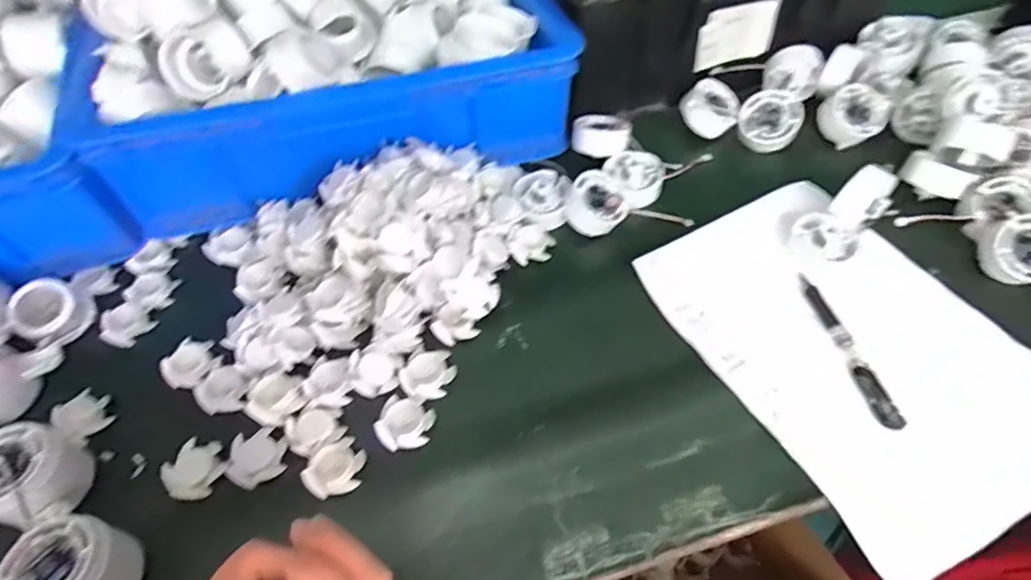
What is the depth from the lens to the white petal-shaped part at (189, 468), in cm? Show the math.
Edge pixels: (160, 467), (227, 467)
Real size parallel to the image plane: about 4.9 cm
Size in pixels = 227 - 160 = 67 px
Focal length: about 570 px
Depth = focal length * real size / size in pixels = 570 * 4.9 / 67 = 41.7 cm
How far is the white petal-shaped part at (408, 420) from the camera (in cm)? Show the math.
Edge pixels: (373, 424), (434, 424)
Real size parallel to the image plane: about 4.5 cm
Size in pixels = 434 - 373 = 61 px
Depth = focal length * real size / size in pixels = 570 * 4.5 / 61 = 42.0 cm
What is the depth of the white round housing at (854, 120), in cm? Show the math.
Edge pixels: (820, 133), (889, 96)
Real size parallel to the image plane: about 7.8 cm
Size in pixels = sqrt((889 - 820)^2 + (133 - 96)^2) = 78 px
Depth = focal length * real size / size in pixels = 570 * 7.8 / 78 = 57.0 cm
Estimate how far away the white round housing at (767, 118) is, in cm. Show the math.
Edge pixels: (737, 118), (804, 118)
Real size parallel to the image plane: about 6.9 cm
Size in pixels = 804 - 737 = 67 px
Depth = focal length * real size / size in pixels = 570 * 6.9 / 67 = 58.7 cm
